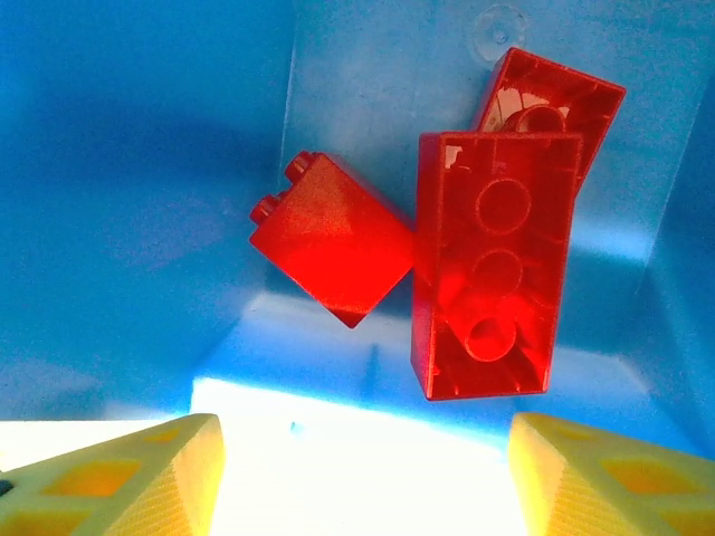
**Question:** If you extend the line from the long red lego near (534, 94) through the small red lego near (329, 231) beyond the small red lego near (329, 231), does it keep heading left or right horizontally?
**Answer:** left

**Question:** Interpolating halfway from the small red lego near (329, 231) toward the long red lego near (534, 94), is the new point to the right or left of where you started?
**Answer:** right

